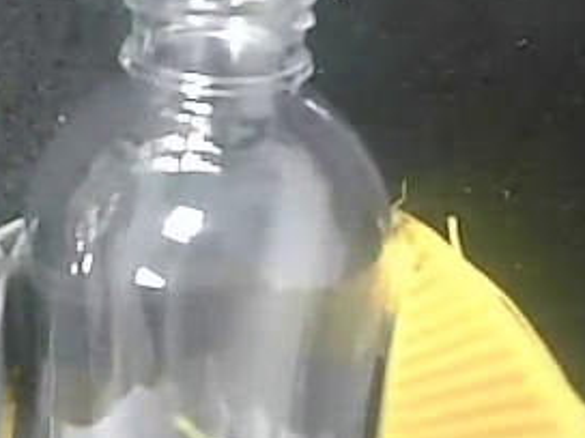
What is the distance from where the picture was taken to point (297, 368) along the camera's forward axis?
10.9 cm

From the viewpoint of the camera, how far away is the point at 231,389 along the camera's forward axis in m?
0.107

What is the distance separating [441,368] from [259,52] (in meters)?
0.039

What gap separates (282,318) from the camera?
107mm

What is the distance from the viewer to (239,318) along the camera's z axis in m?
0.105

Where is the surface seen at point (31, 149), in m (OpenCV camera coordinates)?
(-0.041, -0.011, 0.148)

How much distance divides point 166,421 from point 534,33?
7.9 cm

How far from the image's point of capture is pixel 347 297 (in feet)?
0.360

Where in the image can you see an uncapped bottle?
(203, 320)

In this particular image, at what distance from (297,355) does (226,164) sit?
0.072ft

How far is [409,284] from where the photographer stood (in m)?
0.119

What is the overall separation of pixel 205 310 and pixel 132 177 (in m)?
0.017

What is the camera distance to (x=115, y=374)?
0.108m

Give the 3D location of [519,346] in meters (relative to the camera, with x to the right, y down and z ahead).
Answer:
(0.023, 0.013, 0.107)

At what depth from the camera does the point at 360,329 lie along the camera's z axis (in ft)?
0.366
